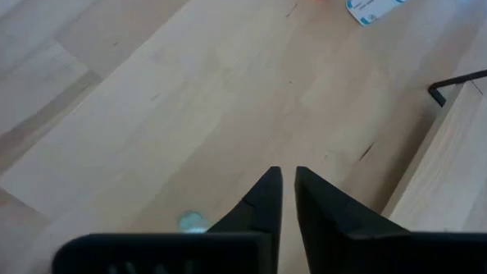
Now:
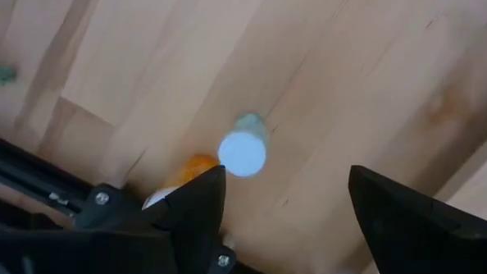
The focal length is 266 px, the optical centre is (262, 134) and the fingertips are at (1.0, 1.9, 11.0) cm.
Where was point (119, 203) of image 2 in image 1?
out of view
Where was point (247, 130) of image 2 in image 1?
[199, 225]
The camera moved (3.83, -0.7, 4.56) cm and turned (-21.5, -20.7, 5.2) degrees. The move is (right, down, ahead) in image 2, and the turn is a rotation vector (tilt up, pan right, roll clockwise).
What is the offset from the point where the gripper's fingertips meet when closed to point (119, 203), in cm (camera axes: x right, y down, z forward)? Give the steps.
Match in image 1: out of view, so can't triangulate
Estimated depth: about 20.2 cm
Right of the camera: about -11.0 cm
Down from the camera: about 5.3 cm
From the fingertips = (right, down, depth) - fingertips = (-11.0, 5.3, 20.2) - (1.0, 1.9, 11.0) = (-12.0, 3.4, 9.2) cm
Would closing now pinch that exact spot? no
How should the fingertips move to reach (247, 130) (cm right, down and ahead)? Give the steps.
Match in image 1: (199, 225)
Lens distortion: small
With the camera's turn undone = (199, 225) rotated by (21.5, 20.7, -5.2) degrees = (302, 121)
Shift in x = 302 - 247 = 55 px
Pixels from centre = 302 - 262 = 40 px
Depth = (focal length * move right - pixels from centre * move ahead) / shift = (266 * 3.83 - 40 * 4.56) / 55 = (1018.78 - 182.4) / 55 = 836.38 / 55 = 15.2 cm
Right of the camera = (x - centre x) * depth / focal length = (247 - 262) * 15.2 / 266 = -0.9 cm
Down from the camera = (y - centre y) * depth / focal length = (130 - 134) * 15.2 / 266 = -0.2 cm
From the fingertips = (right, down, depth) - fingertips = (-0.9, -0.2, 15.2) - (1.0, 1.9, 11.0) = (-1.9, -2.1, 4.2) cm
Would closing now pinch that exact spot? no
